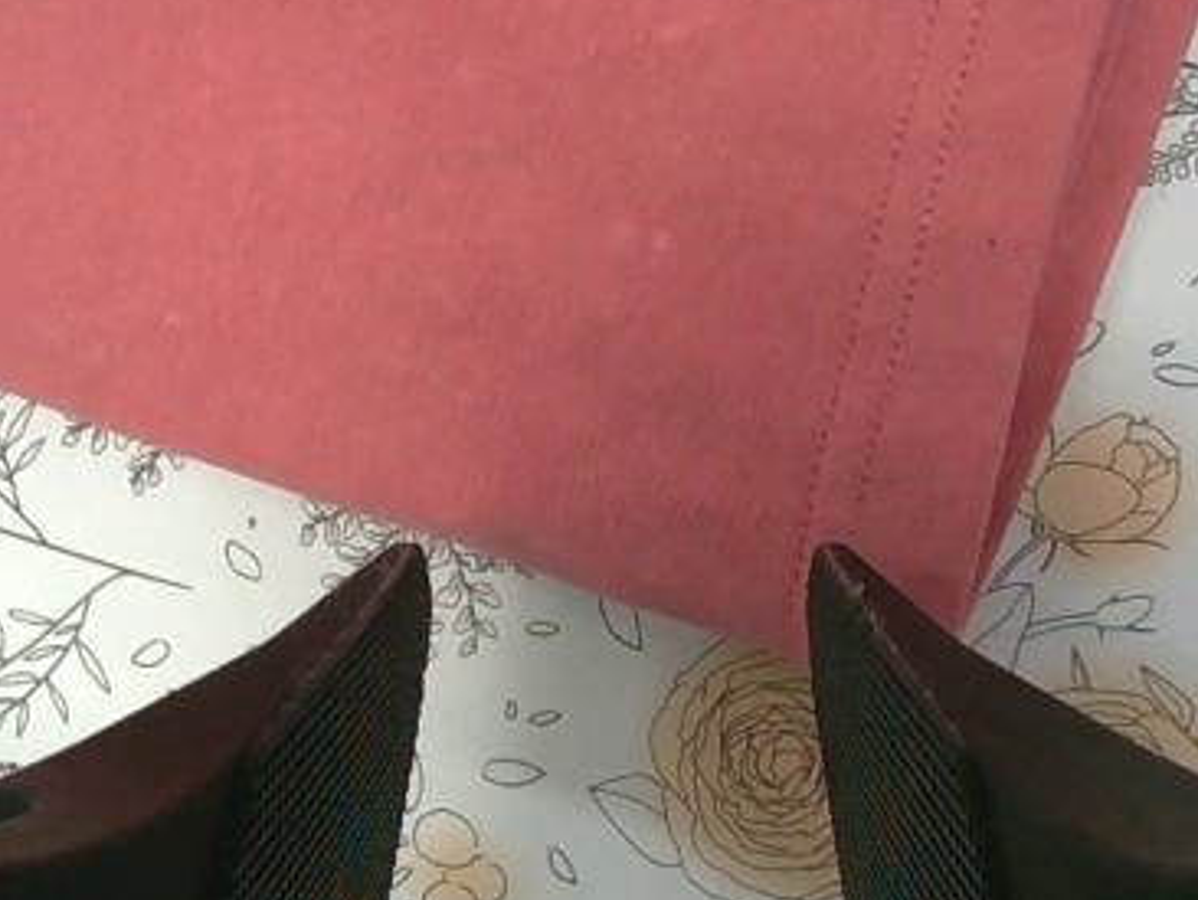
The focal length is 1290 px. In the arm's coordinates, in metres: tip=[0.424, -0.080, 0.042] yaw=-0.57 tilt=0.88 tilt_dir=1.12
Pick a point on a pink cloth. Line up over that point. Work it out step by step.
Pink cloth: at (518, 83)
Where the gripper would land: (646, 550)
Gap right in the image ≈ -0.018 m
Gap up in the image ≈ 0.065 m
Image right, in the arm's axes = (cos(yaw), sin(yaw)) = (cos(-0.57), sin(-0.57)) = (0.842, -0.540)
Image up, in the arm's axes = (-sin(yaw), cos(yaw)) = (0.540, 0.842)
Move = gap right × image right + gap up × image up = -0.018 × (0.842, -0.540) + 0.065 × (0.540, 0.842) = (0.020, 0.064) m
Target = tip + move = (0.424, -0.080) + (0.020, 0.064) = (0.444, -0.016) m
Distance to move = √(0.020² + 0.064²) = 0.067 m
Lined up before moving (within 0.02 m)? 0.067 ≥ 0.02, so no
